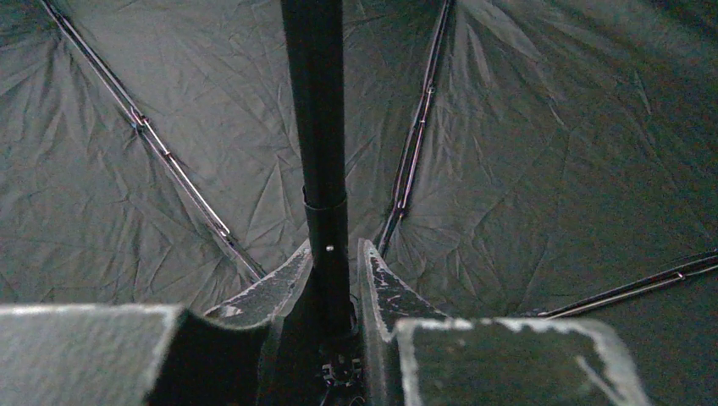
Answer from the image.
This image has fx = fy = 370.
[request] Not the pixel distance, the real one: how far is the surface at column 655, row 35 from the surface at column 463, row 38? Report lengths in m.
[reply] 0.164 m
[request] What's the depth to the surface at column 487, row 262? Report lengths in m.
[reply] 0.254 m
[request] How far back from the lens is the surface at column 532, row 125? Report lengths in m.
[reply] 0.300 m
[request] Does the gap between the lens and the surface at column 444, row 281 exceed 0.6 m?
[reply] no
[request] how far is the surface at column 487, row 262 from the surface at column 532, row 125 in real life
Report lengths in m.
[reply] 0.127 m
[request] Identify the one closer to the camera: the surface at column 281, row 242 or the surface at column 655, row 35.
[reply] the surface at column 281, row 242
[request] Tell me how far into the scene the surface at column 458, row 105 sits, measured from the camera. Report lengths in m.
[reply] 0.315 m
